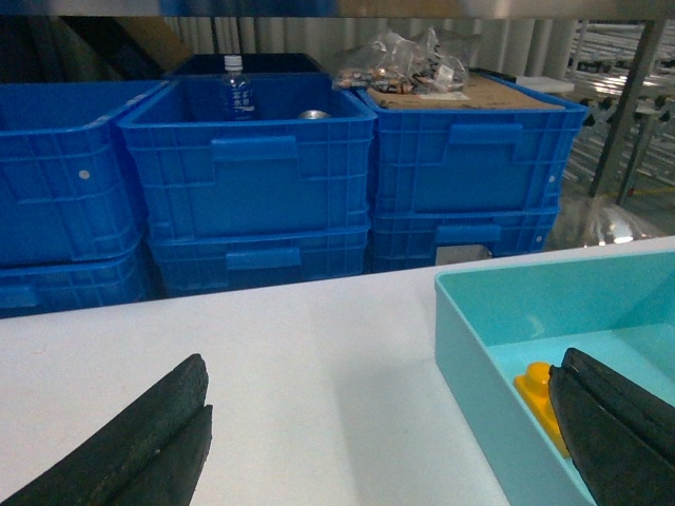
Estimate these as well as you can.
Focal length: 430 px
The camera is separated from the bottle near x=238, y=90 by 79.9 cm.
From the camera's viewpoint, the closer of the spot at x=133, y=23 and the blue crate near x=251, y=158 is the blue crate near x=251, y=158.
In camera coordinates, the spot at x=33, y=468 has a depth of 34.9 cm.
